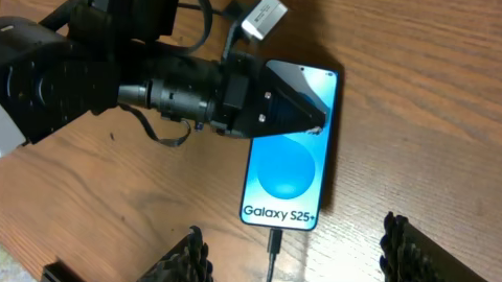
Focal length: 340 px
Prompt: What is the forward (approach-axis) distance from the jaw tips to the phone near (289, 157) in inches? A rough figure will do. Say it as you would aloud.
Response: Eight inches

